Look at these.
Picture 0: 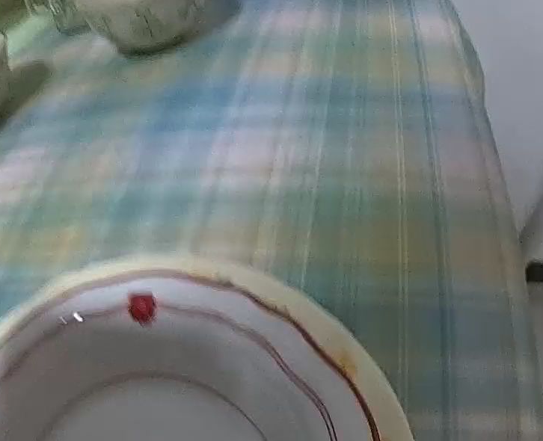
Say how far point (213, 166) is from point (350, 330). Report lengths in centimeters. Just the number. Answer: 13.6
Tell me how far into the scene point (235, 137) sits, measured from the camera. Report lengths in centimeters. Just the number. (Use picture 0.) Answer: 29.7
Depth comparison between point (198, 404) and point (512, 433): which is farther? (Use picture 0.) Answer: point (512, 433)
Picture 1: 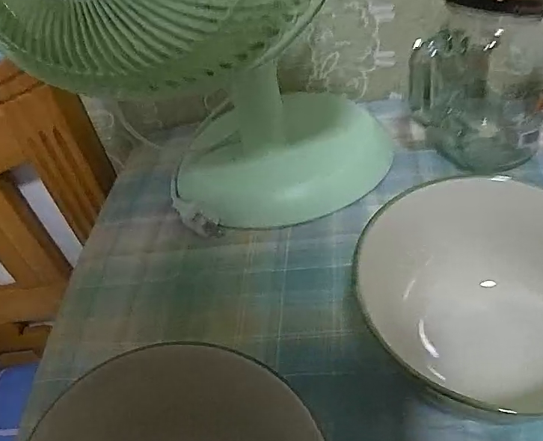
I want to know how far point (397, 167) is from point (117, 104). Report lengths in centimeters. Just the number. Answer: 29.4
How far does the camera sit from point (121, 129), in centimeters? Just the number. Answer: 47.8
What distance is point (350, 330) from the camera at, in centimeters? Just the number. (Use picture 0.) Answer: 19.8
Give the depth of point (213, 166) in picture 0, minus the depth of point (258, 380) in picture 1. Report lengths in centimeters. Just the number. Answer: 13.2
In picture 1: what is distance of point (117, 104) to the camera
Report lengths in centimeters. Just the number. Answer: 45.9
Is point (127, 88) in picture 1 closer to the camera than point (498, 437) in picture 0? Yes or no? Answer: No
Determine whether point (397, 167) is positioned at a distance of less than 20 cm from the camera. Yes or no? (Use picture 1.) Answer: No
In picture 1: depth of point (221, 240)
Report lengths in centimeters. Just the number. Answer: 31.3
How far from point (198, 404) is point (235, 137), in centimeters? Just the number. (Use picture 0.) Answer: 19.7
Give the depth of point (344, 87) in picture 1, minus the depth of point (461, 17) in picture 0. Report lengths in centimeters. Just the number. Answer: -11.4
